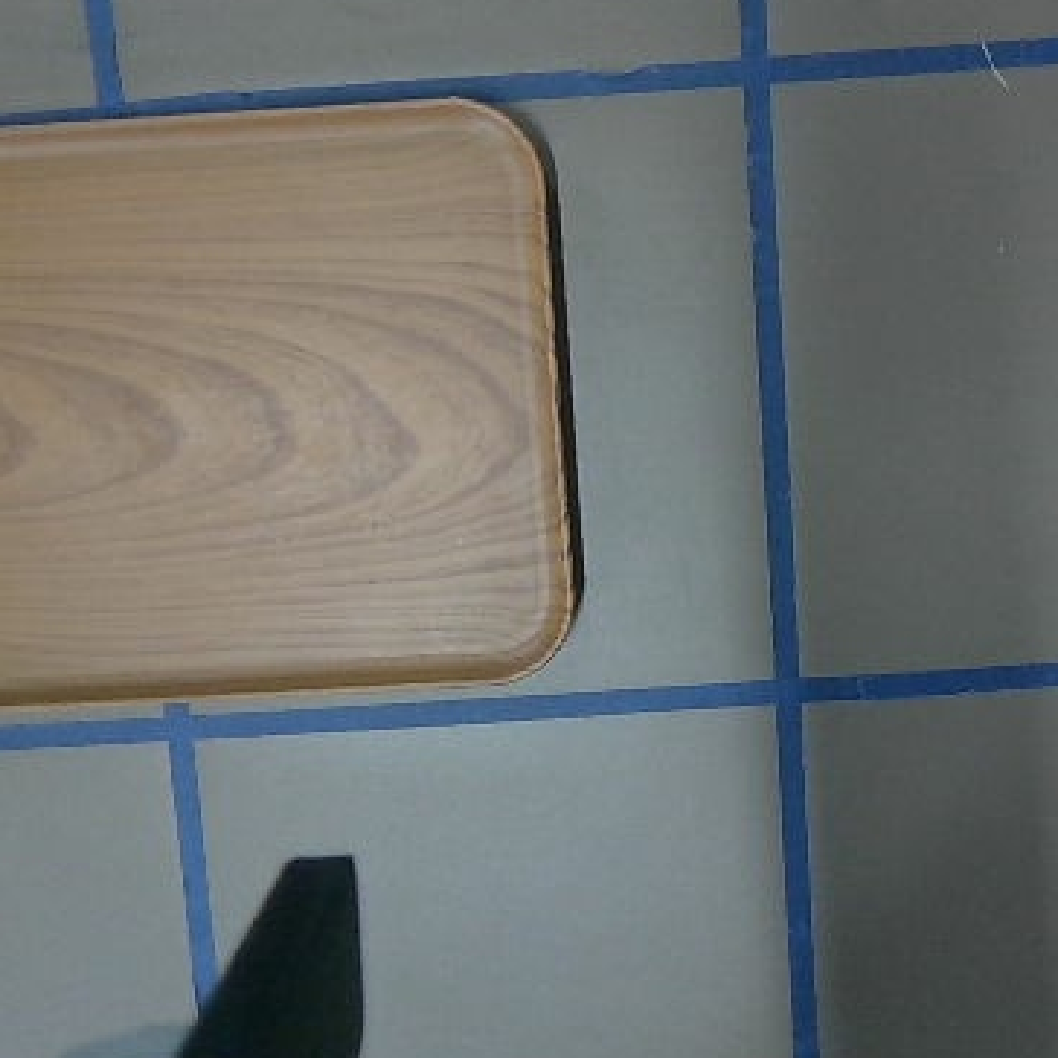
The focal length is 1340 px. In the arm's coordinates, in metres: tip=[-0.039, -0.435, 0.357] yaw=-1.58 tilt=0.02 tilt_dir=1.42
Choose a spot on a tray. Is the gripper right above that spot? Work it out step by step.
Tray: pixel (178, 405)
Spot straight below the gripper: (710, 456)
Error right in the image ~ -0.205 m
Error up in the image ~ 0.021 m
Image right, in the arm's axes = (cos(yaw), sin(yaw)) = (cos(-1.58), sin(-1.58)) = (-0.009, -1.000)
Image up, in the arm's axes = (-sin(yaw), cos(yaw)) = (1.000, -0.009)
Move = error right * image right + error up * image up = -0.205 * (-0.009, -1.000) + 0.021 * (1.000, -0.009) = (0.023, 0.205) m
Target = tip + move = (-0.039, -0.435) + (0.023, 0.205) = (-0.016, -0.230) m
Length of the move = sqrt(0.023**2 + 0.205**2) = 0.206 m
Lined up (within 0.02 m)? 0.206 >= 0.02, so no
